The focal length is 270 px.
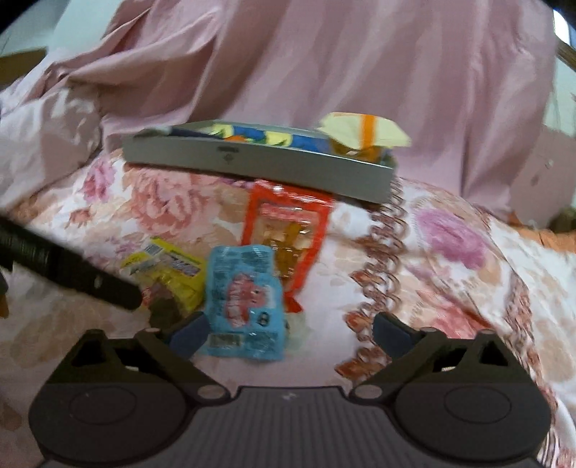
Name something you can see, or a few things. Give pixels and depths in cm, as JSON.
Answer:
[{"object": "blue pouch", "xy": [245, 299], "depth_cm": 19.6}, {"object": "red-orange packet", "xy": [288, 230], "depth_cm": 24.8}, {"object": "pink draped cloth", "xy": [324, 65], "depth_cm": 43.4}]

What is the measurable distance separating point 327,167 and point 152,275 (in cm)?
18.8

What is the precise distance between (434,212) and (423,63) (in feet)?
1.212

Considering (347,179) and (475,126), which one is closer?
(347,179)

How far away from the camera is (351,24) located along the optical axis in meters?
0.366

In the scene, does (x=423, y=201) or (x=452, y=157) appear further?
(x=452, y=157)

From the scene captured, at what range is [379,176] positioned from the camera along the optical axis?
0.753ft

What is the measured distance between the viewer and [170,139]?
26.8 centimetres

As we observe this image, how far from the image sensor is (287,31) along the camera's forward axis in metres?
0.440

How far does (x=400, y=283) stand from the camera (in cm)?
24.7

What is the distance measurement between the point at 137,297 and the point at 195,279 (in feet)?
0.256

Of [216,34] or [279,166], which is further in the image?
[216,34]

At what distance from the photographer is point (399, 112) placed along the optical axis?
45.7 cm

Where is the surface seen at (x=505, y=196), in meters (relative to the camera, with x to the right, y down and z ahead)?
(0.530, -0.133, 0.488)

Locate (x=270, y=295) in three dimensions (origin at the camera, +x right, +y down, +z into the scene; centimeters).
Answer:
(-1.5, 3.4, 20.1)

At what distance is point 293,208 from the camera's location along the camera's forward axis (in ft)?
0.841

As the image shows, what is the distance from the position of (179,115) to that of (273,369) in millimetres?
505

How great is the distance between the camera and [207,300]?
201 millimetres
